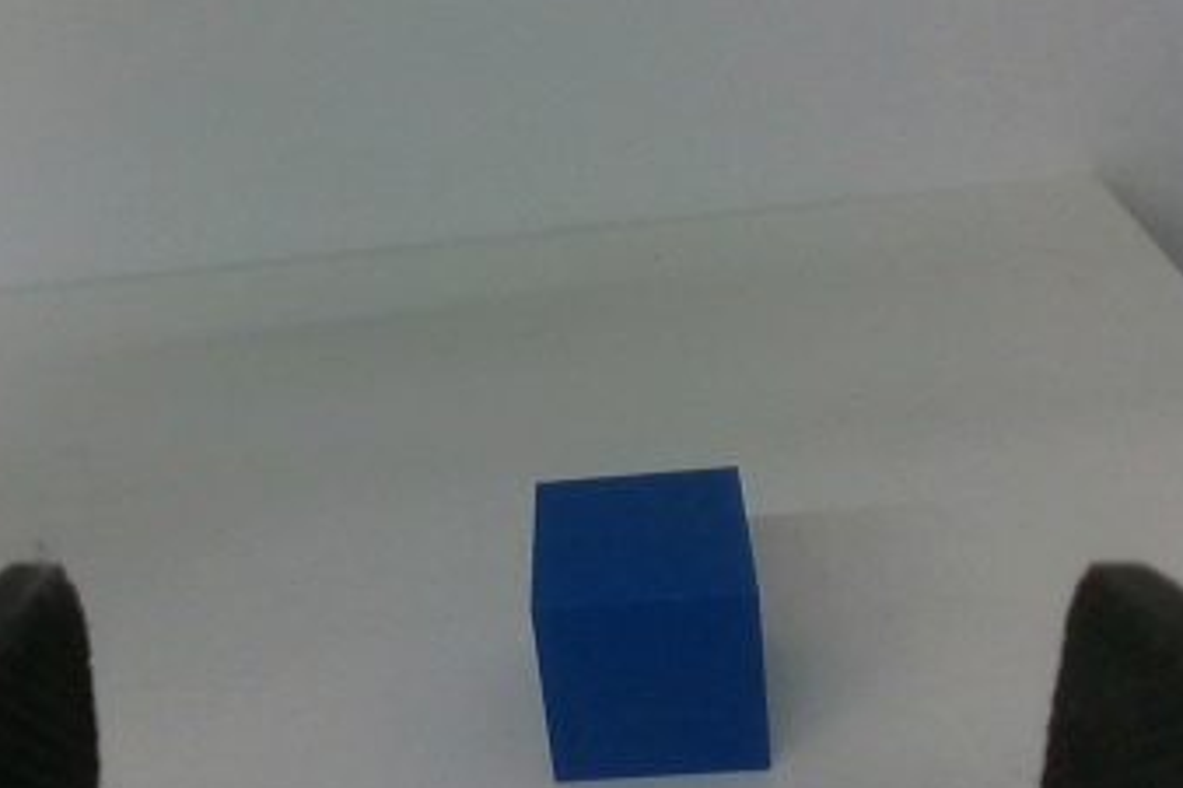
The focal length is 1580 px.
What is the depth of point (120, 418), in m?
0.560
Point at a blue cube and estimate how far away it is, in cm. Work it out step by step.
Position in the image: (645, 625)
Endpoints: (635, 474), (660, 774)
Span in pixels = √((660 - 635)² + (774 - 474)²) = 301 px
Actual span ≈ 6.8 cm
Distance from the camera = focal length · actual span / span in pixels = 1580 · 6.8 / 301 = 35.7 cm
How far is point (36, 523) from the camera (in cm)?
50.1
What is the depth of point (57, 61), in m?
0.643
